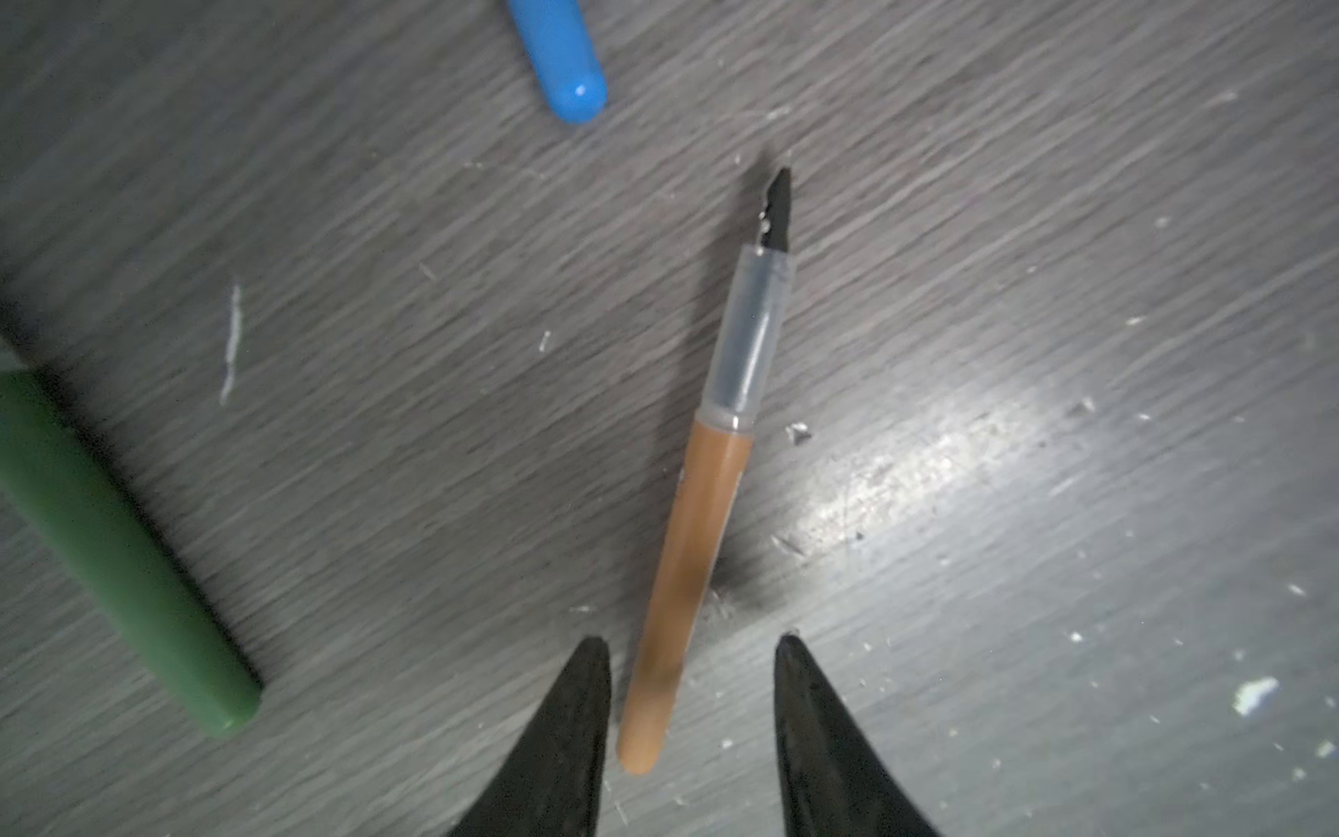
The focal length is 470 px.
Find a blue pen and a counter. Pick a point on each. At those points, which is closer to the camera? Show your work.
Blue pen: at (565, 66), depth ≈ 7.4 cm
Counter: at (1015, 436), depth ≈ 9.7 cm
Compare the depths: 7.4 < 9.7
Closer: blue pen
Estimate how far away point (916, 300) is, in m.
0.090
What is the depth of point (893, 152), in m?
0.084
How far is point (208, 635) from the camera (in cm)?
10.1
